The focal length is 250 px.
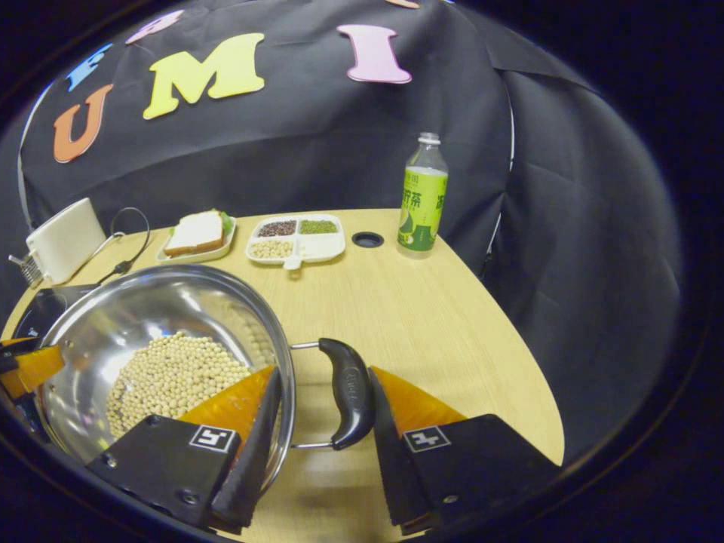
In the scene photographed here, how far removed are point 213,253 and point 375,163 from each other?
48.9 cm

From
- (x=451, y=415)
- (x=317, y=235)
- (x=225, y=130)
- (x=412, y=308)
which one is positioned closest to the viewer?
(x=451, y=415)

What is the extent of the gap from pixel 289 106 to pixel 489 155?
58.3 cm

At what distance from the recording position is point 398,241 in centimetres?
37.7

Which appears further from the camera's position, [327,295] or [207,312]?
[327,295]

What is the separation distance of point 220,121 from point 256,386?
0.670 metres

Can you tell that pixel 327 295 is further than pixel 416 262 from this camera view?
No

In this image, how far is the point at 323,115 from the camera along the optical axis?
492 mm

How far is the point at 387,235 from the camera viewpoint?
43.0cm

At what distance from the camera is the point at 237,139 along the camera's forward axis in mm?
471

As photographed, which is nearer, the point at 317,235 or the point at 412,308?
the point at 412,308

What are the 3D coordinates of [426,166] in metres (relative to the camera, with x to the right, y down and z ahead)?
(0.091, -0.157, 0.288)

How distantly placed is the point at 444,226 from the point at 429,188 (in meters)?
0.448

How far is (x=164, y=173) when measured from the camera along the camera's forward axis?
0.447 metres

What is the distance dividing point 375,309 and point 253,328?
0.145 metres

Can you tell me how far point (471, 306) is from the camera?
286 mm

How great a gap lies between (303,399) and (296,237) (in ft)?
0.930

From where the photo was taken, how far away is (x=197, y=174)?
0.487 meters

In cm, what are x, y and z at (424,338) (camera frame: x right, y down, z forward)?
(6.8, 7.9, 24.4)

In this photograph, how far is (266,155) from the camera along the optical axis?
520 millimetres

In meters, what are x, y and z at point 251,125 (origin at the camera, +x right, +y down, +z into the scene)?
(-0.255, -0.425, 0.460)

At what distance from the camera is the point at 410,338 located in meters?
0.243

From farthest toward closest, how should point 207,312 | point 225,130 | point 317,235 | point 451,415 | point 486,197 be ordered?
point 486,197 > point 225,130 > point 317,235 > point 207,312 > point 451,415
